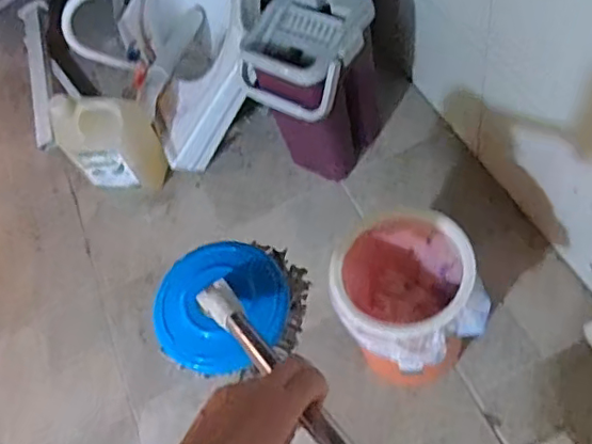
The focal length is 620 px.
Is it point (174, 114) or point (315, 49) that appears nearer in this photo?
point (315, 49)

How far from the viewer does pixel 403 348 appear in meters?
0.92

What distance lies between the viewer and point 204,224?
1.42m

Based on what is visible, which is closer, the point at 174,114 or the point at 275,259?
the point at 275,259

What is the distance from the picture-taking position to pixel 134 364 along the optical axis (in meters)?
1.28

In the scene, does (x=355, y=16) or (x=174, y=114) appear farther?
(x=174, y=114)

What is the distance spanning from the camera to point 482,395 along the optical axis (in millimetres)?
1115

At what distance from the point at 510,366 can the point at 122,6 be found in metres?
1.39

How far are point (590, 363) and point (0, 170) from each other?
147.9cm

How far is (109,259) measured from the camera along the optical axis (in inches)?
55.84

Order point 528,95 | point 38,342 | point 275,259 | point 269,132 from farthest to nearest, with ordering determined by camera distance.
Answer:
point 269,132
point 38,342
point 528,95
point 275,259

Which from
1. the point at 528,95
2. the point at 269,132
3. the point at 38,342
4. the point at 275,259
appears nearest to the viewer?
the point at 275,259

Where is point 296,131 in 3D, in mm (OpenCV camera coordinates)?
(0, -212, 1452)

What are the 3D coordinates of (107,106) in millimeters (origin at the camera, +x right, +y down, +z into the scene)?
(-415, -255, 1375)

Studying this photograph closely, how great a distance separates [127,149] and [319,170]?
17.95 inches

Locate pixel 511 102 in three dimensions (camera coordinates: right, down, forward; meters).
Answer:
(0.395, -0.218, 1.120)

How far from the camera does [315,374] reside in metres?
0.47

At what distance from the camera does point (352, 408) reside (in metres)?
1.15

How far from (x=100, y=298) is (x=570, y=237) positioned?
3.199 feet

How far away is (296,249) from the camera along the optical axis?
134.6cm

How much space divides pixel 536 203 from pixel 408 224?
33.5 centimetres

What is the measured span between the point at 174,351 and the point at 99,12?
140.6cm

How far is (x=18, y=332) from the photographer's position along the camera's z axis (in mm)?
1377
